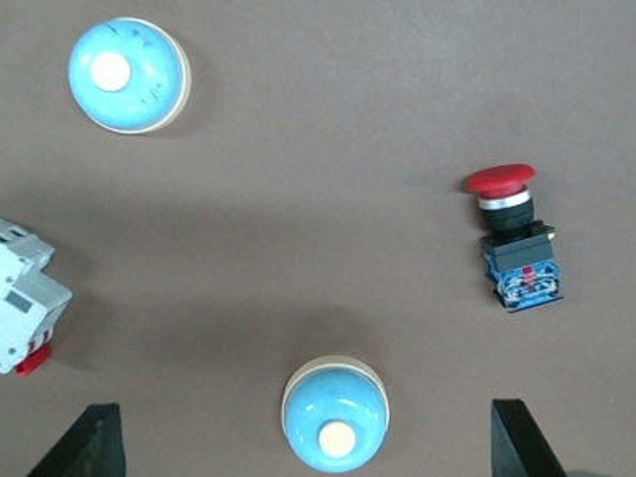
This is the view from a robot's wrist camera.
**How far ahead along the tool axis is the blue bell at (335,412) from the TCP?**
0.170 meters

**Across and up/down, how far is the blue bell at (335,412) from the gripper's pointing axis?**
right: 0.006 meters / down: 0.085 meters

